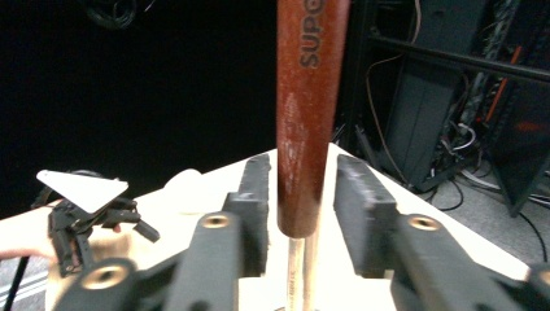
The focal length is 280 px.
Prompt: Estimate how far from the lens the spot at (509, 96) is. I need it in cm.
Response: Looks like 147.0 centimeters.

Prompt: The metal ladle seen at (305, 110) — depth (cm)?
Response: Estimated at 7.6 centimeters.

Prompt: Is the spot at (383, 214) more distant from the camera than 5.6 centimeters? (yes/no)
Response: Yes

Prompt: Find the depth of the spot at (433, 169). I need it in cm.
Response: Its depth is about 148.7 centimeters.

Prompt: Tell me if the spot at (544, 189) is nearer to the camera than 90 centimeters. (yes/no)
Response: No

